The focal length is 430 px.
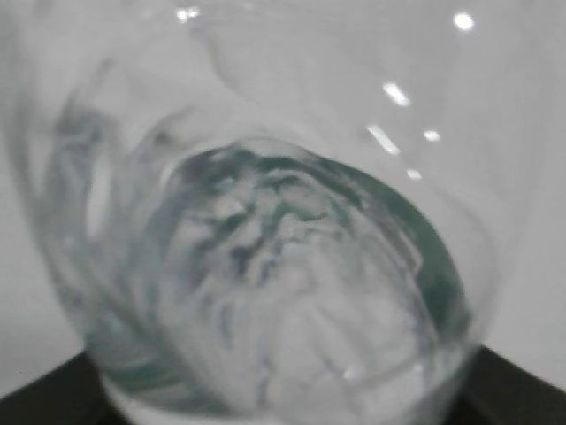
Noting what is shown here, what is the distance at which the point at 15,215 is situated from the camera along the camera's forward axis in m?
0.206

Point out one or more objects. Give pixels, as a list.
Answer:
- bottle [266, 266]

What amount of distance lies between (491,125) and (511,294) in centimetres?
13.3

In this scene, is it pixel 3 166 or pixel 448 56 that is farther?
pixel 448 56

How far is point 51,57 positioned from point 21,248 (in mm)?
140

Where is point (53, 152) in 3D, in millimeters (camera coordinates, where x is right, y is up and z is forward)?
(-128, 24, 242)

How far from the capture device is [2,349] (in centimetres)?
16.7

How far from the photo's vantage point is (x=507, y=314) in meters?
0.327

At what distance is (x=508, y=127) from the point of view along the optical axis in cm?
35.2

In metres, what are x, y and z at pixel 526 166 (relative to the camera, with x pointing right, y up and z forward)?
(0.189, 0.023, 0.342)

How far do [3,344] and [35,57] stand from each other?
0.183m

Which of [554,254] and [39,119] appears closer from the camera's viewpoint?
[39,119]

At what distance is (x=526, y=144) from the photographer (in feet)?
1.134

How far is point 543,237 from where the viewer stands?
0.335 metres

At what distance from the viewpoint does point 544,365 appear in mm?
316

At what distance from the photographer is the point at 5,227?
199 millimetres

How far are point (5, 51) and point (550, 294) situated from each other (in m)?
0.402
